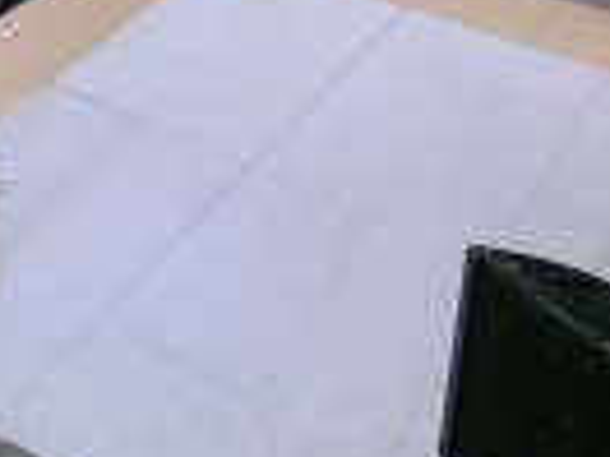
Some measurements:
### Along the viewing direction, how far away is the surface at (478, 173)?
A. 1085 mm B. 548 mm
B

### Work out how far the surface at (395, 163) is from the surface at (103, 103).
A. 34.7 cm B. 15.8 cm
B

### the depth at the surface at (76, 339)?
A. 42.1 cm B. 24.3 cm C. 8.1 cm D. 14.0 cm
A

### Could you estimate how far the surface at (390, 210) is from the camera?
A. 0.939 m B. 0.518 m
B

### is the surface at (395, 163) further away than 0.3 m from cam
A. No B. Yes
B

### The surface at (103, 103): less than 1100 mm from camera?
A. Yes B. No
A

